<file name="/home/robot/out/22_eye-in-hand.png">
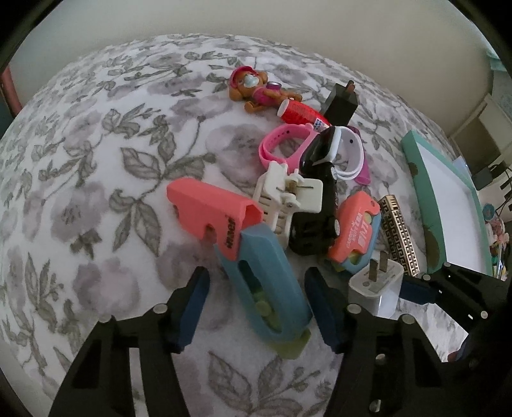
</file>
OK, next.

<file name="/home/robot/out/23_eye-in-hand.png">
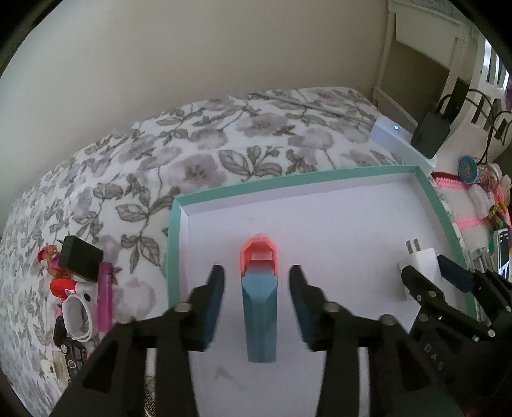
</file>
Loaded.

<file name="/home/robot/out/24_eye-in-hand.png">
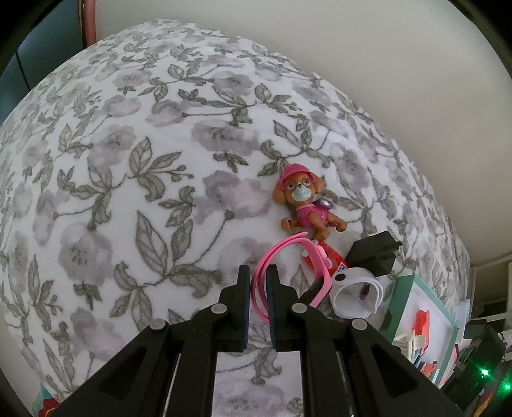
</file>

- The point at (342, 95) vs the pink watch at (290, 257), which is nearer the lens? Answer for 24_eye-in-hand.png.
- the pink watch at (290, 257)
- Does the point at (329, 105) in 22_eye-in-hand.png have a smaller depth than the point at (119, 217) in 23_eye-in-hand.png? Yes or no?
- yes
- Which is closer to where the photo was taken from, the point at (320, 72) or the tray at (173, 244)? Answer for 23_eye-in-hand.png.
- the tray at (173, 244)
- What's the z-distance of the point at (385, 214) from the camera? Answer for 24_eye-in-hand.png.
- 23.0 centimeters
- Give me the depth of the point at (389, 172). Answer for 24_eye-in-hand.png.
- 26.5 centimeters
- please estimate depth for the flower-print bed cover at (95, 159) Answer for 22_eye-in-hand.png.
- 13.8 centimeters
